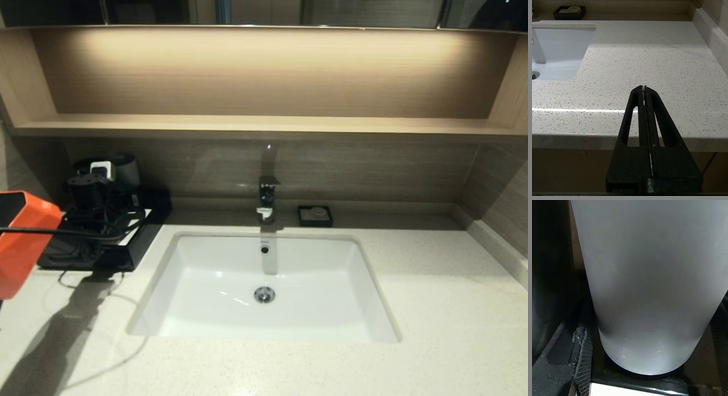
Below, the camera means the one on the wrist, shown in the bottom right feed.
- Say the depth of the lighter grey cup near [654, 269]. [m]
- approximately 0.069 m
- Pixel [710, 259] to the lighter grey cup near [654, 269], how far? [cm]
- approximately 1.7 cm
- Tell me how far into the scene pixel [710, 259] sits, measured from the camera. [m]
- approximately 0.067 m
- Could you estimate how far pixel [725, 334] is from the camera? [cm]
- approximately 10.2 cm
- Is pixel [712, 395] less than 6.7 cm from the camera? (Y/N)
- N
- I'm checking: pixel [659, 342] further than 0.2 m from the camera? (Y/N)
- N
